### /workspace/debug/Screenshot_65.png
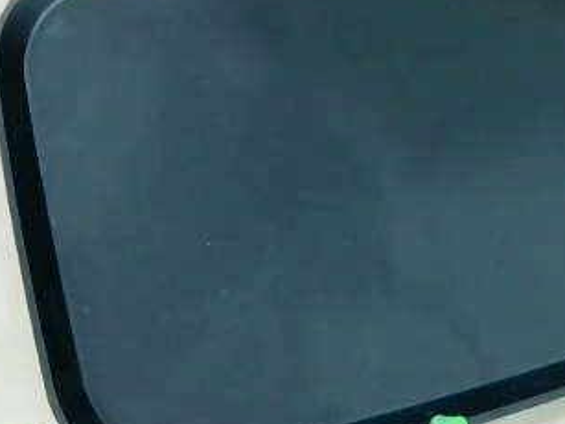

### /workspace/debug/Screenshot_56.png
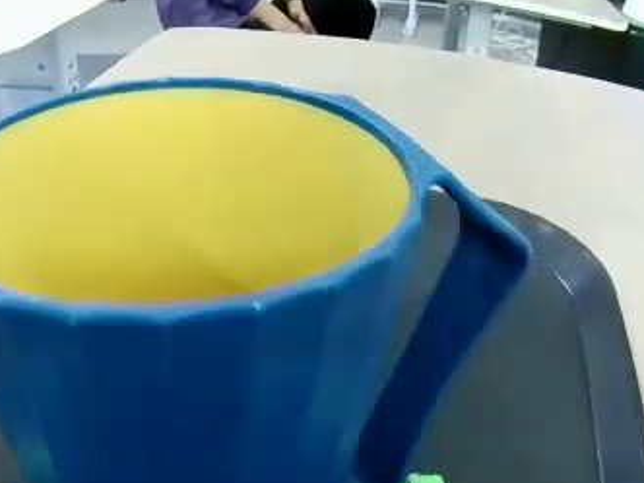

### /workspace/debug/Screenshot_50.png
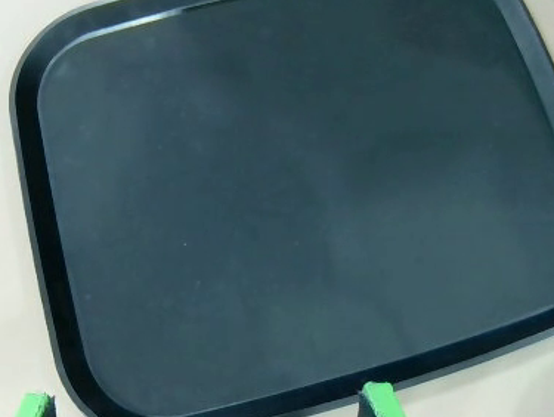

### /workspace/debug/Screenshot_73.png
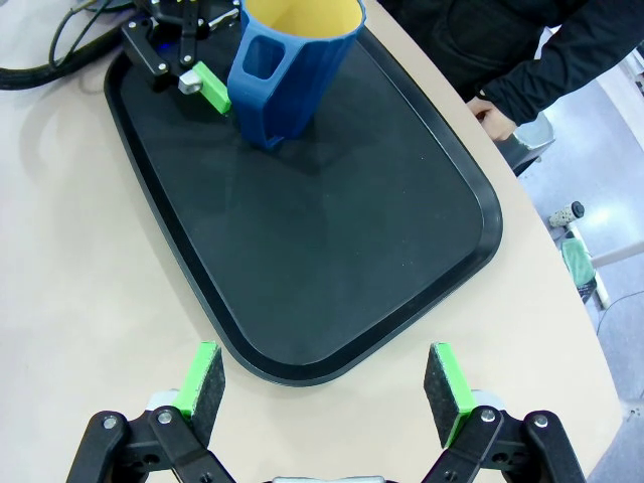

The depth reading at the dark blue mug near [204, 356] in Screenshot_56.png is 0.082 m.
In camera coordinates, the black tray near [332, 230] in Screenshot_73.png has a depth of 0.275 m.
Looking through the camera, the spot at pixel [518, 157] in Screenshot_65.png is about 0.304 m away.
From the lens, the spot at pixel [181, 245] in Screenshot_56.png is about 0.139 m away.
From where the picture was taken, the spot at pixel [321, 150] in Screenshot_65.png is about 0.303 m away.
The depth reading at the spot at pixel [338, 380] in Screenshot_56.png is 0.099 m.
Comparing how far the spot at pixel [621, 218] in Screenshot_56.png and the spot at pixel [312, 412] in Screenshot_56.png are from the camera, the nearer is the spot at pixel [312, 412] in Screenshot_56.png.
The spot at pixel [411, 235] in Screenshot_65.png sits 0.296 m from the camera.
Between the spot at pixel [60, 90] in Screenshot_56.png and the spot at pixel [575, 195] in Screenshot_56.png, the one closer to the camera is the spot at pixel [575, 195] in Screenshot_56.png.
